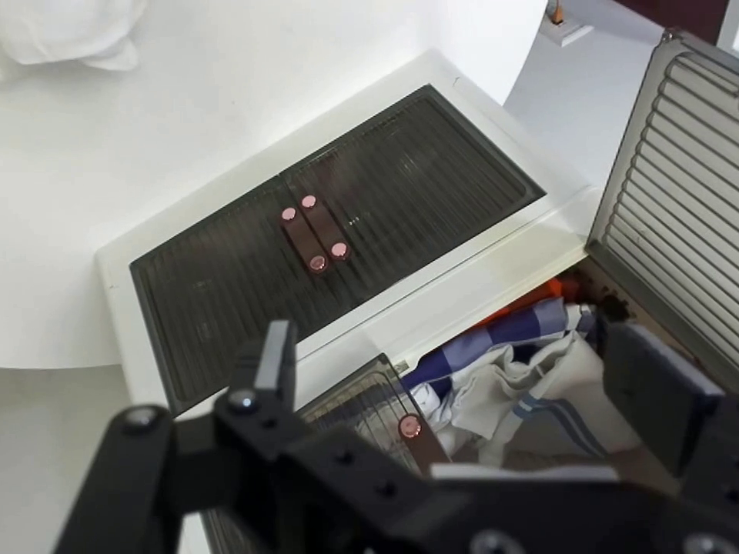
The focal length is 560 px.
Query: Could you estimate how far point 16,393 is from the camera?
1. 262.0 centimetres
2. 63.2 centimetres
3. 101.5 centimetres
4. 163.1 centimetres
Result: 3. 101.5 centimetres
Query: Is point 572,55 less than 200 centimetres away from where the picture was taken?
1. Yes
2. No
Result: 1. Yes
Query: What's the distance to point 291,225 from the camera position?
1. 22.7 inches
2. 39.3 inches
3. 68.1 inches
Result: 1. 22.7 inches
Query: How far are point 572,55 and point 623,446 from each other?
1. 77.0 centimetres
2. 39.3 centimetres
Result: 1. 77.0 centimetres
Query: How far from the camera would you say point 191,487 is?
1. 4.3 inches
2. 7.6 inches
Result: 1. 4.3 inches
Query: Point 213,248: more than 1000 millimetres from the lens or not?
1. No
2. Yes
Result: 1. No
